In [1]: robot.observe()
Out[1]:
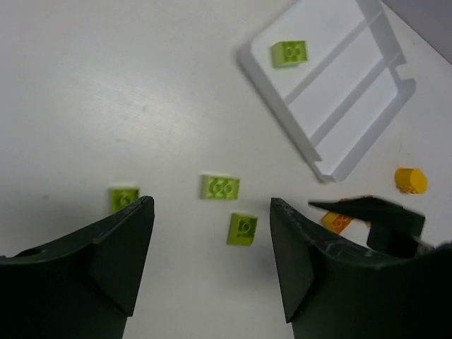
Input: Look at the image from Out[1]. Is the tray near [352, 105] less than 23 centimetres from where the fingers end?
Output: No.
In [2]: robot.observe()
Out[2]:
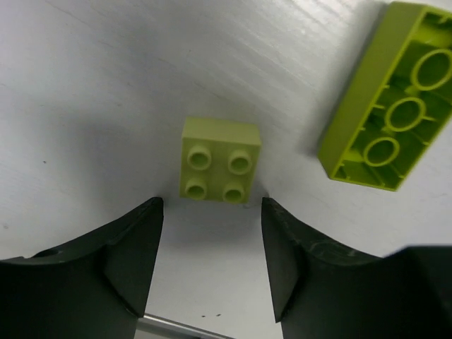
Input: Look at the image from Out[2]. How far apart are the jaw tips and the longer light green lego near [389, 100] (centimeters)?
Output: 9.4 centimetres.
